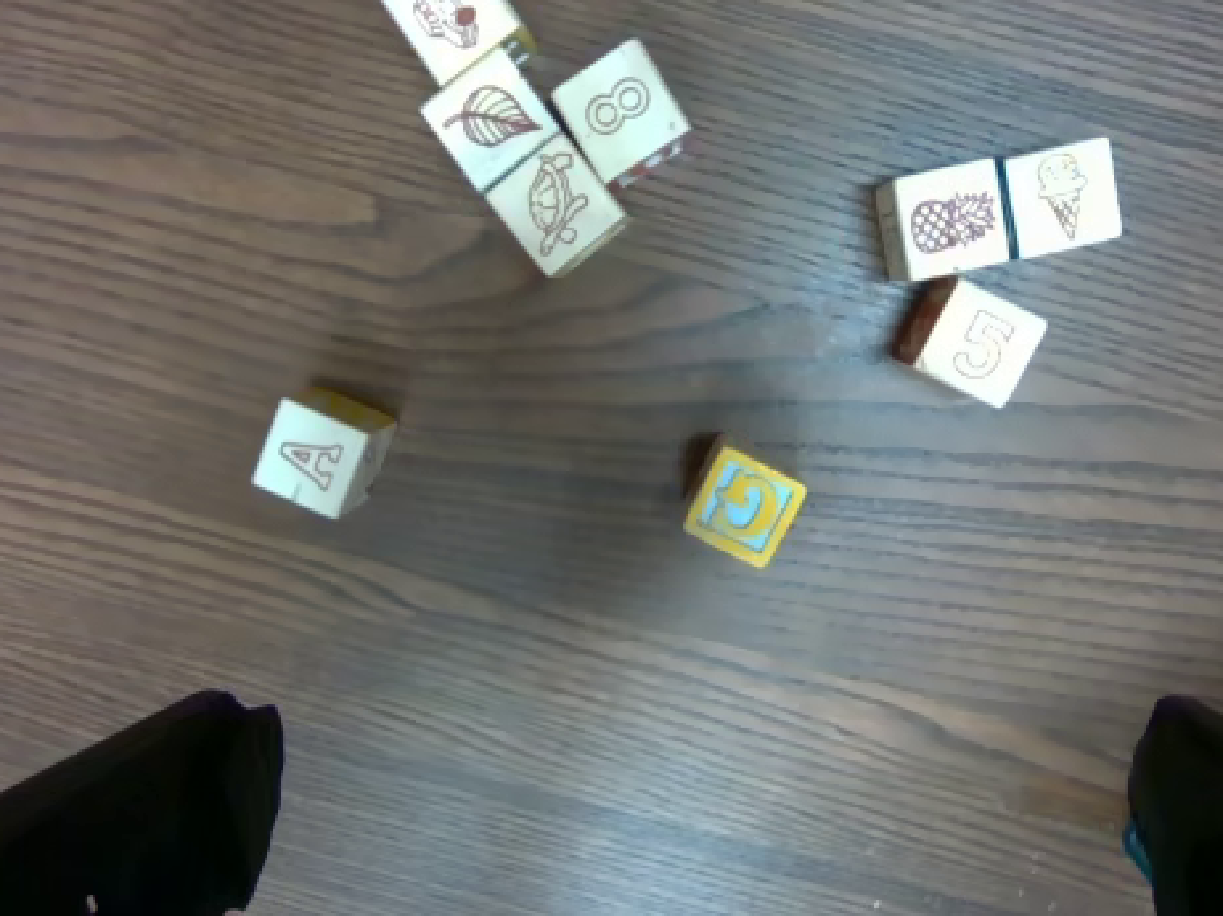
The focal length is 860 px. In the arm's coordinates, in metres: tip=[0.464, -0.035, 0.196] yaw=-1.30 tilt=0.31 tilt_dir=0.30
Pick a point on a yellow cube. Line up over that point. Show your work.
Yellow cube: pixel (750, 496)
Going straight down, the gripper lands at: (675, 453)
Error right in the image ≈ 0.024 m
Error up in the image ≈ -0.009 m
Image right, in the arm's axes = (cos(yaw), sin(yaw)) = (cos(-1.30), sin(-1.30)) = (0.267, -0.964)
Image up, in the arm's axes = (-sin(yaw), cos(yaw)) = (0.964, 0.267)
Move = error right × image right + error up × image up = 0.024 × (0.267, -0.964) + (-0.009) × (0.964, 0.267) = (-0.002, -0.026) m
Goal = tip + move = (0.464, -0.035) + (-0.002, -0.026) = (0.462, -0.061) m
Distance to move = √((-0.002)² + (-0.026)²) = 0.026 m
Lined up already (within 0.02 m)? 0.026 ≥ 0.02, so no
